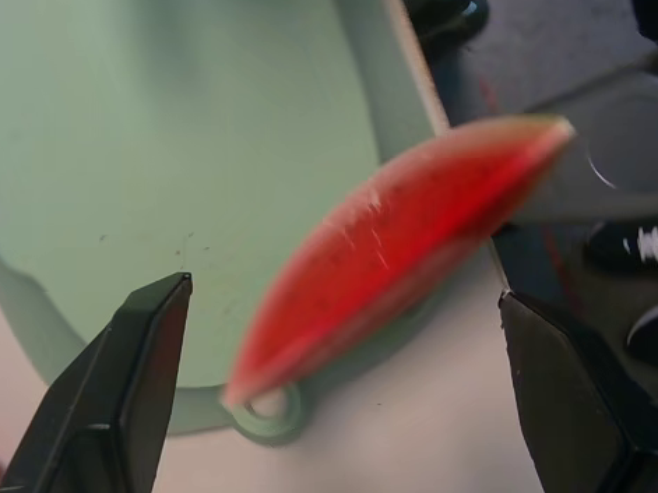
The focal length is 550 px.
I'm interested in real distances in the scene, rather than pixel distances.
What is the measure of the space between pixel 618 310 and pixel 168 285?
3.495ft

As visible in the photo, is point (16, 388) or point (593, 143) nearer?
point (16, 388)

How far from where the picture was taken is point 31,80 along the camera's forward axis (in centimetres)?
25.3

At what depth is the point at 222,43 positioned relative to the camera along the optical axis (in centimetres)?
23.7

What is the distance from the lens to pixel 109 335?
0.095m

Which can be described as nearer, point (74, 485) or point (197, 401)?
point (74, 485)

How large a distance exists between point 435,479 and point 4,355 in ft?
0.721

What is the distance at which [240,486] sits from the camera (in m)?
0.257

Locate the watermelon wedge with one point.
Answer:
[391, 235]

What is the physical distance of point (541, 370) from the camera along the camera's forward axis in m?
0.106

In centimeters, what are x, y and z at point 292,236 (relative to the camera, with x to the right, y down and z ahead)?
(-1.6, -0.4, 24.0)

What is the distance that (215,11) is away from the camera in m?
0.237

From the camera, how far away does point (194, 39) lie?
9.42 inches

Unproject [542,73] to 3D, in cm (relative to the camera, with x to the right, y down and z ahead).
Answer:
(38.7, -31.4, 103.6)

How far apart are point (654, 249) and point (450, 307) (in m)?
0.904

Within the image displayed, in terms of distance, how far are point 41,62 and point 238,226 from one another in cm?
12.1

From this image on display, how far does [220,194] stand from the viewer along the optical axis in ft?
0.801

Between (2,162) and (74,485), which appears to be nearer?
(74,485)
